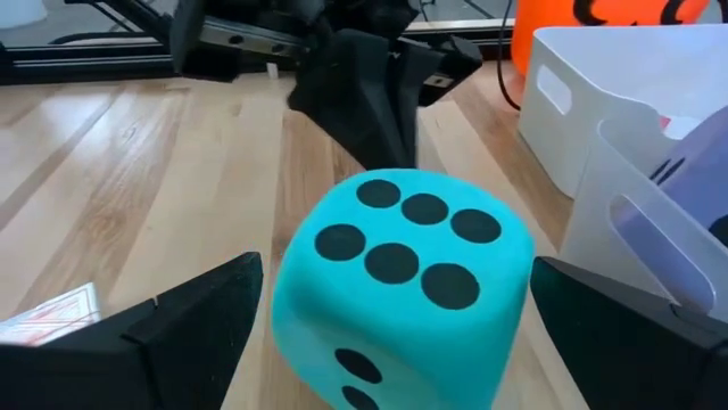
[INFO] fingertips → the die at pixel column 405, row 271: 0.012 m.
